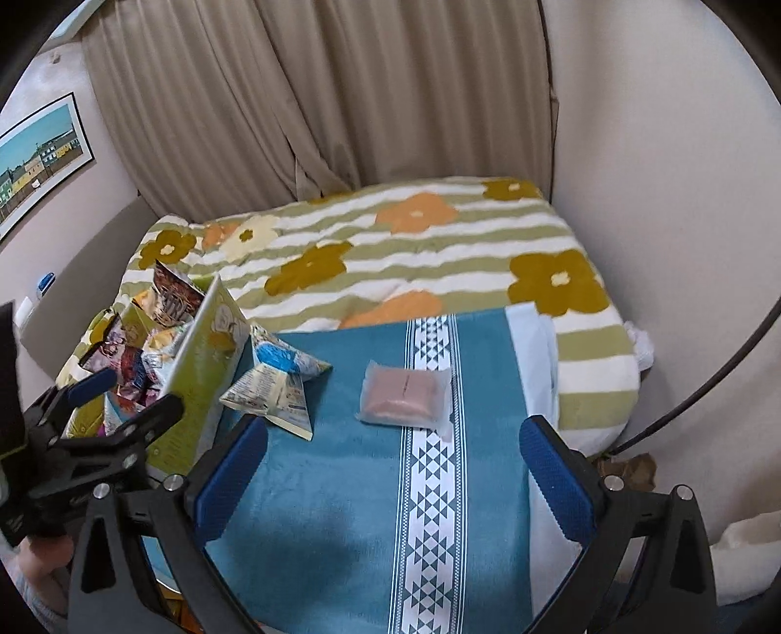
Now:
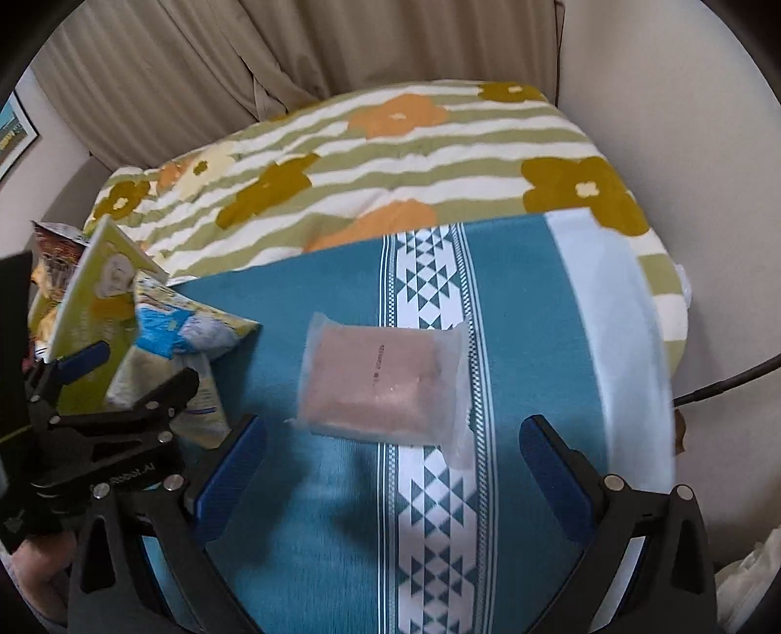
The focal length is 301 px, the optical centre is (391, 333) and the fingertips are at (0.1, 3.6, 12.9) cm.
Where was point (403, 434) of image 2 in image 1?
[418, 420]
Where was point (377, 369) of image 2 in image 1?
[406, 387]
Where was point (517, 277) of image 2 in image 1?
[484, 347]
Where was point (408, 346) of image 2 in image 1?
[421, 377]
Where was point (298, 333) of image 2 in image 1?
[357, 371]
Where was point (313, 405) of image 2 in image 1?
[369, 405]
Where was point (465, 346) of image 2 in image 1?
[450, 379]
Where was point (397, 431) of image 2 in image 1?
[415, 418]
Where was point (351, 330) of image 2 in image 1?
[391, 370]
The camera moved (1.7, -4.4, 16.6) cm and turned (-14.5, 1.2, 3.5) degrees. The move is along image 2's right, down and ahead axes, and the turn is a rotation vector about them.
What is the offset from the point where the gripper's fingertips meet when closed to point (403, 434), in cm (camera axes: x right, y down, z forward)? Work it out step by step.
Match in image 1: (418, 420)
Lens distortion: small
Corrected for the turn = (418, 420) rotated by (14.5, -1.2, -3.5) degrees = (413, 340)
Shift in y = 340 - 434 = -94 px
Pixels from centre = 340 - 333 = 7 px
Depth = (focal length * move down - pixels from centre * move ahead) / shift = (301 * (-4.4) - 7 * 16.6) / (-94) = (-1324.4 - 116.2) / (-94) = -1440.6 / (-94) = 15.3 cm
Right of the camera: about 0.6 cm
Down from the camera: about 5.3 cm
Offset = (right, down, depth) - fingertips = (0.6, 5.3, 15.3) - (0.1, 3.6, 12.9) = (0.5, 1.7, 2.4) cm
Between the fingers? no
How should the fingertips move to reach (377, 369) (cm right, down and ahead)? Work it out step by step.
Match in image 1: (406, 387)
Lens distortion: small
Corrected for the turn = (406, 387) rotated by (14.5, -1.2, -3.5) degrees = (400, 309)
Shift in y = 309 - 369 = -60 px
Pixels from centre = 309 - 333 = -24 px
Depth = (focal length * move down - pixels from centre * move ahead) / shift = (301 * (-4.4) - (-24) * 16.6) / (-60) = (-1324.4 - (-398.4)) / (-60) = -926 / (-60) = 15.4 cm
Right of the camera = (x - centre x) * depth / focal length = (377 - 391) * 15.4 / 301 = -0.7 cm
Down from the camera = (y - centre y) * depth / focal length = (369 - 333) * 15.4 / 301 = 1.8 cm
Offset = (right, down, depth) - fingertips = (-0.7, 1.8, 15.4) - (0.1, 3.6, 12.9) = (-0.8, -1.8, 2.5) cm
Between the fingers? no
